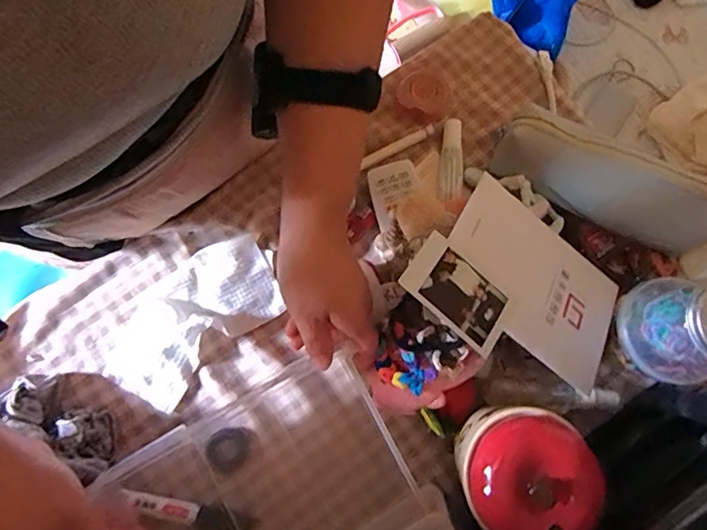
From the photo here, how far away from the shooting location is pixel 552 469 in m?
0.293

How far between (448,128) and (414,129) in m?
0.034

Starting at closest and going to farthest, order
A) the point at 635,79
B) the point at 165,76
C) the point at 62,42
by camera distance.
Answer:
1. the point at 62,42
2. the point at 165,76
3. the point at 635,79

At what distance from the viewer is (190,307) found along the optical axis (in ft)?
1.517

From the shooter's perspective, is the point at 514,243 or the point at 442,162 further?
the point at 442,162

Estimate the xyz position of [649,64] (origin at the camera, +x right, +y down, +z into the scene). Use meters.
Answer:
(0.523, -0.354, 0.823)

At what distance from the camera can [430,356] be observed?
15.04 inches

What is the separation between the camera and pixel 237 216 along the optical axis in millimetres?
476

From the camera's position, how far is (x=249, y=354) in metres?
0.466

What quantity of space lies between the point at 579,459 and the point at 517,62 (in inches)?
15.49

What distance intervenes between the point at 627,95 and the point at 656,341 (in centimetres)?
61.8

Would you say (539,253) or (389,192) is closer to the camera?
(539,253)

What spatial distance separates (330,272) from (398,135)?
20.6 centimetres

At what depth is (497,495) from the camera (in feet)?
1.003

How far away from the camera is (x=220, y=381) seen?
46.6 centimetres

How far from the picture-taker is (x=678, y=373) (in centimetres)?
38.9

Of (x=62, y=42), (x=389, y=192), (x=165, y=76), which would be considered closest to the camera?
(x=62, y=42)

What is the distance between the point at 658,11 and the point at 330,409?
92.7cm

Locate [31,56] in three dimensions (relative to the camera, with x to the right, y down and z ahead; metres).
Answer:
(-0.120, -0.079, 0.190)

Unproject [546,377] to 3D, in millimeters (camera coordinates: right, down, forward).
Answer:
(167, 95, 431)

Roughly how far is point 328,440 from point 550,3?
2.505 feet

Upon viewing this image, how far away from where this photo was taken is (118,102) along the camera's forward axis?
0.226 m
